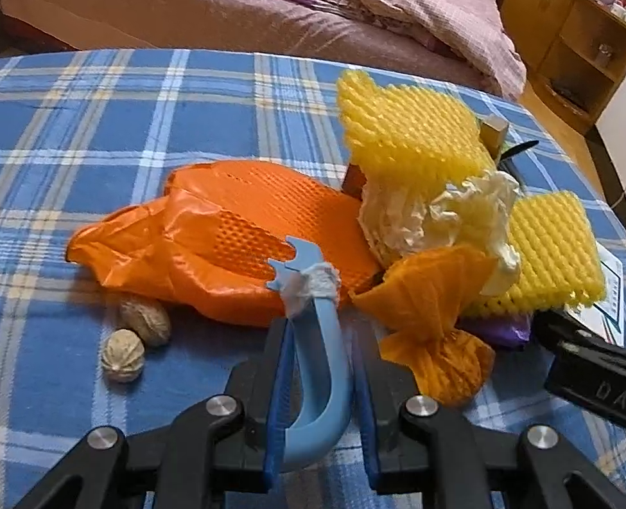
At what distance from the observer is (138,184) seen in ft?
0.612

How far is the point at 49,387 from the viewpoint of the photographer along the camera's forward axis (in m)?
0.117

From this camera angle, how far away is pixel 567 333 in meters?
0.159

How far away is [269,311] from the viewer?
145mm

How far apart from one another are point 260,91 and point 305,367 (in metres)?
0.218

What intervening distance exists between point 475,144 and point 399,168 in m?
0.049

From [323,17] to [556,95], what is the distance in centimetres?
210.9

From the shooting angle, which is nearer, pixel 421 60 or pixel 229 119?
pixel 229 119

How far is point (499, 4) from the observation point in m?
2.311

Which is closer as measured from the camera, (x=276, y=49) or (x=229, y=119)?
(x=229, y=119)

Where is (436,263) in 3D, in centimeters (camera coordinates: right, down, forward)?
(4.1, 0.3, 12.9)

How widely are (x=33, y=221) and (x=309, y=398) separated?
15.4cm

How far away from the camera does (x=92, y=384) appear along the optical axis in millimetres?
123

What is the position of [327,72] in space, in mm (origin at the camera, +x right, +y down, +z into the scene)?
(11, -153, 309)

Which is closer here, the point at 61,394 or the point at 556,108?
the point at 61,394

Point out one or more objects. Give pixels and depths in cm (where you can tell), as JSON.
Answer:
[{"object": "blue plaid cloth", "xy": [10, 191], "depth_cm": 16.2}, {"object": "white wad", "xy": [315, 285], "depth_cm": 12.4}, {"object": "orange foam net", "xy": [280, 205]}, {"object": "orange bag", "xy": [216, 242], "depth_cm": 14.5}]

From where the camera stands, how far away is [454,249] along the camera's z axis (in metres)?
0.131

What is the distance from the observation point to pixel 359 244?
17.0cm
